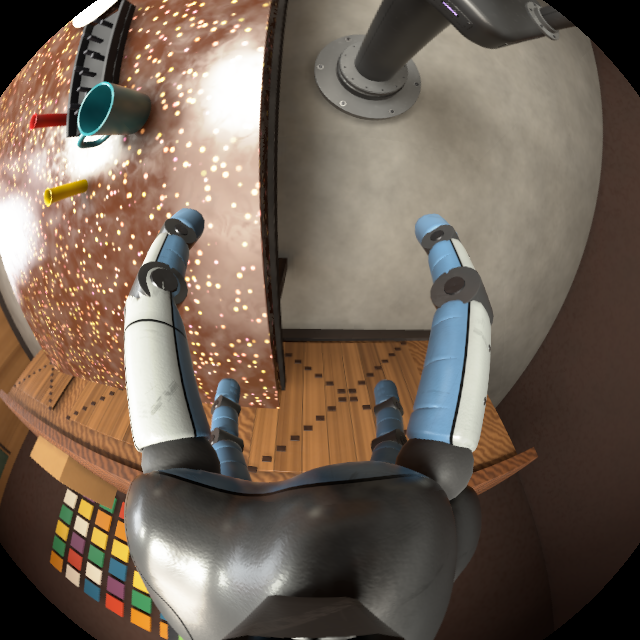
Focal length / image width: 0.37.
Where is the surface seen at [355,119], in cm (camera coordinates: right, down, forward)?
(15.7, -88.8, 76.7)

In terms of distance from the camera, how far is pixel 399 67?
429mm

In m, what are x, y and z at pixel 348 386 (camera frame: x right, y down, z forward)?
(0.132, 0.309, 1.056)

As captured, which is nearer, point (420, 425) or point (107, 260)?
point (420, 425)

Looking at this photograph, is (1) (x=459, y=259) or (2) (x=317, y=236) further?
(2) (x=317, y=236)

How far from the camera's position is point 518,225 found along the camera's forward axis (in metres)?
1.02

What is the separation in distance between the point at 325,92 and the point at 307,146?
0.28 m

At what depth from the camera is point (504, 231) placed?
1.05 metres

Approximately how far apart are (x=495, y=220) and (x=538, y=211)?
43.4 cm

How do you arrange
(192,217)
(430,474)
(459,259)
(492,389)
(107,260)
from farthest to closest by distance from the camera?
(492,389)
(107,260)
(192,217)
(459,259)
(430,474)

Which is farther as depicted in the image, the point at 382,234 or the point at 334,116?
the point at 382,234

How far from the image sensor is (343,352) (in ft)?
4.09

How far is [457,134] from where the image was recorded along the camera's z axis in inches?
30.12

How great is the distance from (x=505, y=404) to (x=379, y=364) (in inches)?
90.68

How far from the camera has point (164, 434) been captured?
36 millimetres

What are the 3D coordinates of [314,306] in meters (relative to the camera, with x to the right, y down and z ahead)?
(-0.031, -0.077, 1.332)

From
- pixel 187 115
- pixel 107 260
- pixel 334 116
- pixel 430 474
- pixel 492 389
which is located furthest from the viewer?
pixel 492 389

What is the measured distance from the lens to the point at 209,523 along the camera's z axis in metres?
0.02

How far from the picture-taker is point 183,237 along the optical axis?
78 mm

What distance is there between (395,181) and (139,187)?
3.419 feet

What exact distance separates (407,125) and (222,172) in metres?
1.02

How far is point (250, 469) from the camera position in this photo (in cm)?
69.9

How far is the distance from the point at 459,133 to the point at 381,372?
4.290 ft
